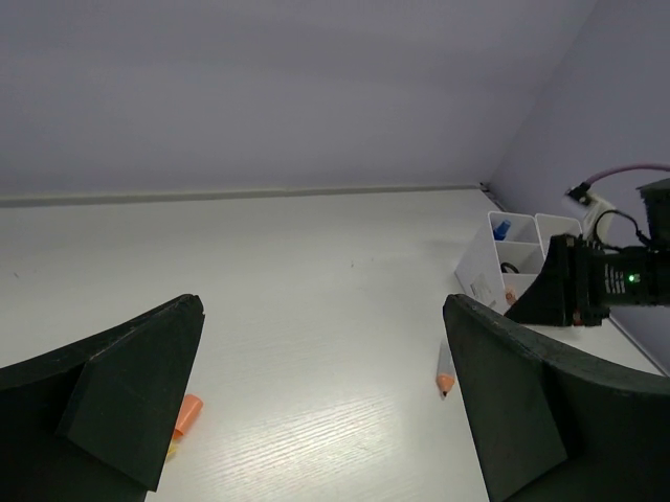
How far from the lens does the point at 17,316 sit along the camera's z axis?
0.472 m

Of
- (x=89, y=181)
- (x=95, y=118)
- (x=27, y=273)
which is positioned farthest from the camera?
(x=89, y=181)

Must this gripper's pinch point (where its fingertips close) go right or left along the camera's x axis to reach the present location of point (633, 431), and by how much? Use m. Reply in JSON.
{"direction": "right", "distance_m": 0.047}

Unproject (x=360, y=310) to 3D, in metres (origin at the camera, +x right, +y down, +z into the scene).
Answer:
(0.034, 0.080, 0.619)

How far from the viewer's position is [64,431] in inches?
3.00

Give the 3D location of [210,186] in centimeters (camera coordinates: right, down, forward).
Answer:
(-23.1, -12.8, 74.3)

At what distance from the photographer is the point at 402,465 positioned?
465 millimetres

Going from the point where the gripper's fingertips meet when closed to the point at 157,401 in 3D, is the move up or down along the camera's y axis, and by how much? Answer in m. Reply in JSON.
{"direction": "down", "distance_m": 0.024}

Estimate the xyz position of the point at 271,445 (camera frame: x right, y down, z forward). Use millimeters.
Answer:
(-72, 205, 444)

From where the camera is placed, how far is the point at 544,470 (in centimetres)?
8.0

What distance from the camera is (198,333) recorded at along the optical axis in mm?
149

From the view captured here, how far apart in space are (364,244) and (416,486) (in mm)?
399

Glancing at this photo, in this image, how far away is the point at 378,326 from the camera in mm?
605

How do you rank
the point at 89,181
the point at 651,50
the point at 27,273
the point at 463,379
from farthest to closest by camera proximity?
the point at 651,50
the point at 89,181
the point at 27,273
the point at 463,379

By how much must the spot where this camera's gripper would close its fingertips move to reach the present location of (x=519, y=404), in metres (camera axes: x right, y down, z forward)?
(0.046, 0.017, -0.059)

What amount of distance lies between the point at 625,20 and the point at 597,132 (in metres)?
0.198

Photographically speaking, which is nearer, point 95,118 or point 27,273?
point 27,273

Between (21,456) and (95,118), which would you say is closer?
(21,456)

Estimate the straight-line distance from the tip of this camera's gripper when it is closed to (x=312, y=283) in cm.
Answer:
48.5

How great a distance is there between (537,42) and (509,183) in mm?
320

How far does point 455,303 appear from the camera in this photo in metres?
0.140

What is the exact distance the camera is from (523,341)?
0.096m

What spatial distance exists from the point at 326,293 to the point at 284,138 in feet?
0.978

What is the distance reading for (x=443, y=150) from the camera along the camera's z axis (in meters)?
0.915

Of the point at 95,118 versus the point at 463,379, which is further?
the point at 95,118

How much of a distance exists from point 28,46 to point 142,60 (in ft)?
0.414

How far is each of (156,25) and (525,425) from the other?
62.6 cm
